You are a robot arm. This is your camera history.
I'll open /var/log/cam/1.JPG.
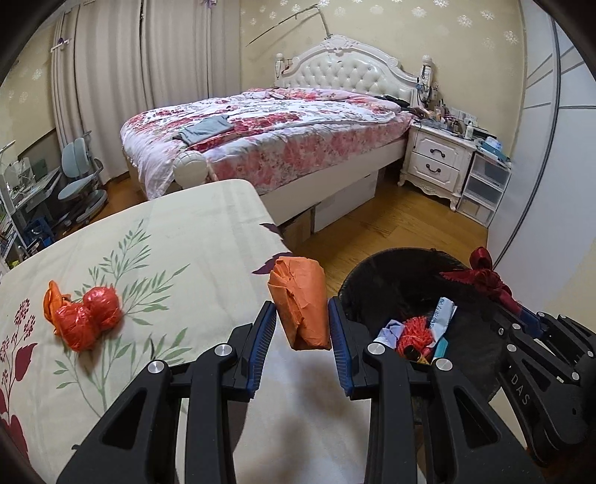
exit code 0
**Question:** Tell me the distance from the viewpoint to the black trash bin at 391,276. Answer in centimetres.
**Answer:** 35.2 centimeters.

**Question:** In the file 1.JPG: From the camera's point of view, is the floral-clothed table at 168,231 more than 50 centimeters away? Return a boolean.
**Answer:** False

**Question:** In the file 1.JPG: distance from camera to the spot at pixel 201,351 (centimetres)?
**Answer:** 15.3 centimeters.

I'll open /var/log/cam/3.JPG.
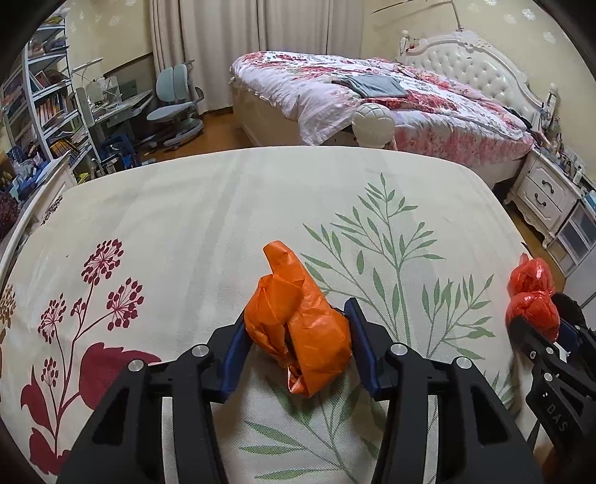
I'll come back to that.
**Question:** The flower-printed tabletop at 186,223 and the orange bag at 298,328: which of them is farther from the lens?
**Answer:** The flower-printed tabletop.

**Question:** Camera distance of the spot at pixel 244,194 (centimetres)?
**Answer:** 19.9 centimeters.

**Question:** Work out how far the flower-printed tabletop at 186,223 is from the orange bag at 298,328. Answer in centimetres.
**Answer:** 14.2 centimeters.

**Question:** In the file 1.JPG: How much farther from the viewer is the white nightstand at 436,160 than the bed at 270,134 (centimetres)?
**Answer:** 70.4 centimeters.

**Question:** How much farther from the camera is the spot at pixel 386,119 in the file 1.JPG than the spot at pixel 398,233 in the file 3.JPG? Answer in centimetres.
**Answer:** 99.6 centimeters.

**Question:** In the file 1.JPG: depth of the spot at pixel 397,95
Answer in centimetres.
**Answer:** 157.8 centimeters.

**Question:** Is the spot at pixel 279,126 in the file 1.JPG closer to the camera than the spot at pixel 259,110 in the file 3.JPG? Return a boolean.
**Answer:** True

